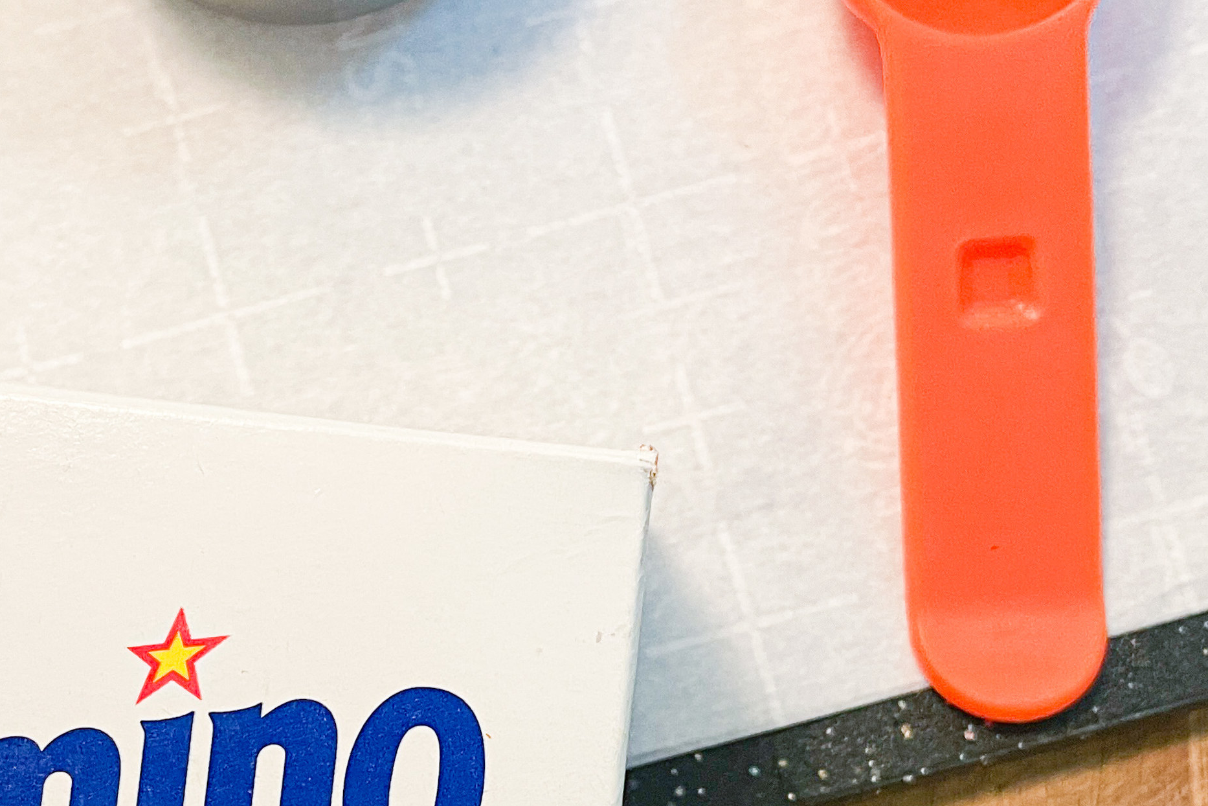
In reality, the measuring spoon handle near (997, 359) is 2.3 cm wide.
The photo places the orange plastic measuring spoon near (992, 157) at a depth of 32.4 cm.
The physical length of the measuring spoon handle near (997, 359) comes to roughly 8.0 cm.
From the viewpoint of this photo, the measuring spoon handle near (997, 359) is 32.3 cm away.
